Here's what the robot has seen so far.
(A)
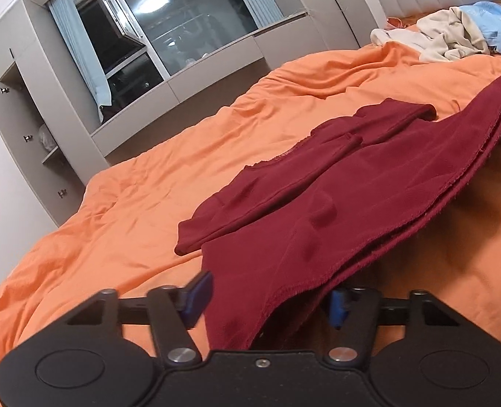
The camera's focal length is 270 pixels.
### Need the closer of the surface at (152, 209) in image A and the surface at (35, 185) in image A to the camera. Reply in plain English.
The closer one is the surface at (152, 209) in image A.

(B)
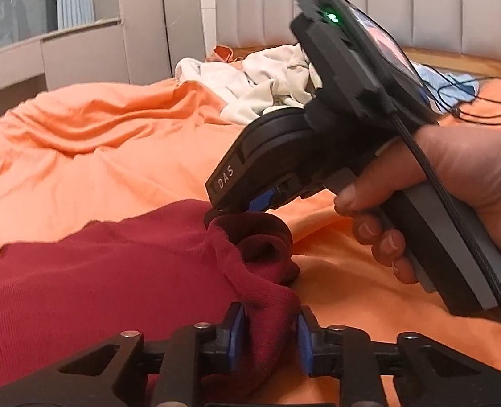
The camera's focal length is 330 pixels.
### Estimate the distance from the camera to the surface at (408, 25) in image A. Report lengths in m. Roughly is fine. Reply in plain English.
The depth is 1.1m.

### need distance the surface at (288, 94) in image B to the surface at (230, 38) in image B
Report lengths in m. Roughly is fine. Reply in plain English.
Somewhere around 0.9m.

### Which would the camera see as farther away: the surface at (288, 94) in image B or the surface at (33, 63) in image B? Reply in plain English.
The surface at (33, 63) in image B sits farther back.

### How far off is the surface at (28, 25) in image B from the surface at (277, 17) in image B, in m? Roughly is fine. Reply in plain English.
Estimated: 2.0m.

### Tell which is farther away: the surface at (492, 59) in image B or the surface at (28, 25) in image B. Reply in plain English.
It would be the surface at (28, 25) in image B.

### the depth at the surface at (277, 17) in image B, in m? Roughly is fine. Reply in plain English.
The camera is 1.2m from the surface at (277, 17) in image B.

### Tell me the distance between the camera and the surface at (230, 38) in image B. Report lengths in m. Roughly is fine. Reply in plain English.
Roughly 1.4m from the viewpoint.

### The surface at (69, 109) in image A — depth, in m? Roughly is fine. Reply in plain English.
It's roughly 1.6m from the lens.

